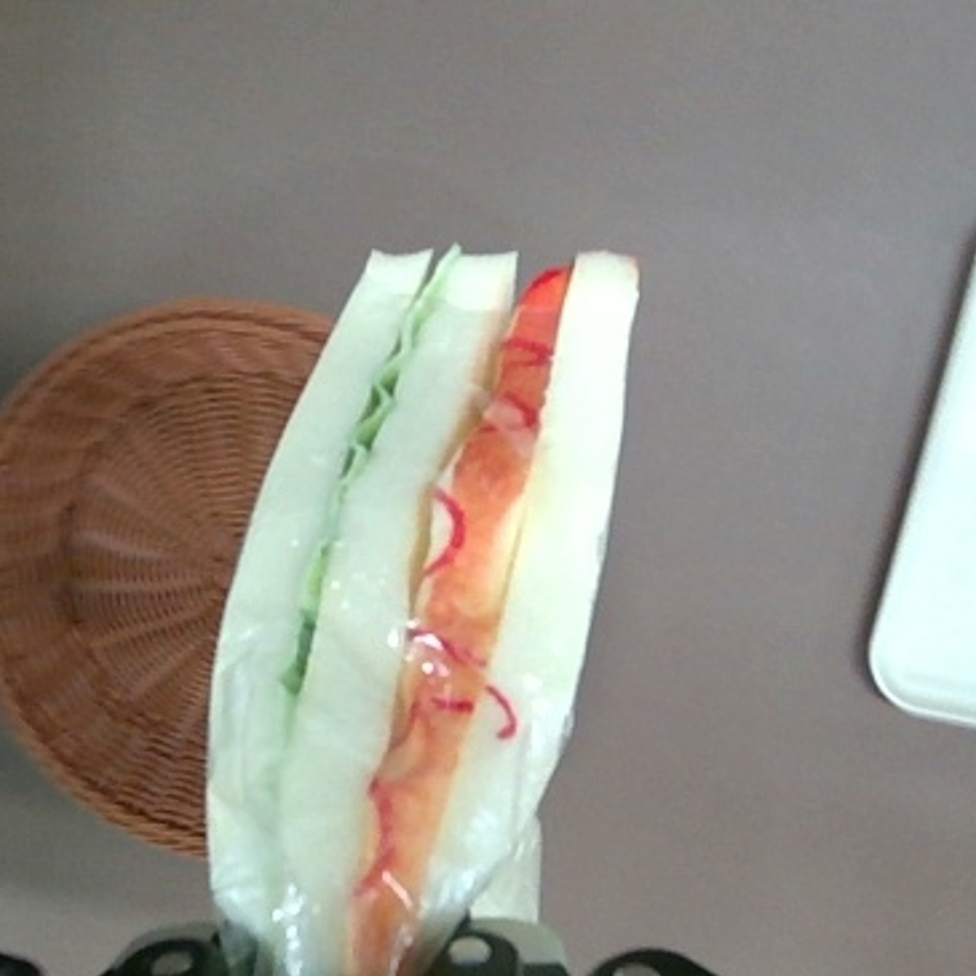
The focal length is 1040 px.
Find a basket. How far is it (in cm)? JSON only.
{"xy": [110, 570], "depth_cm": 56.8}
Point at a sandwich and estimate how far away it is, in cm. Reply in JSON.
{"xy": [434, 624], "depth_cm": 13.0}
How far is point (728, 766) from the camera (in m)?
0.571
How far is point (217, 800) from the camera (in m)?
0.125
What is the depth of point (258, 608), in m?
0.135
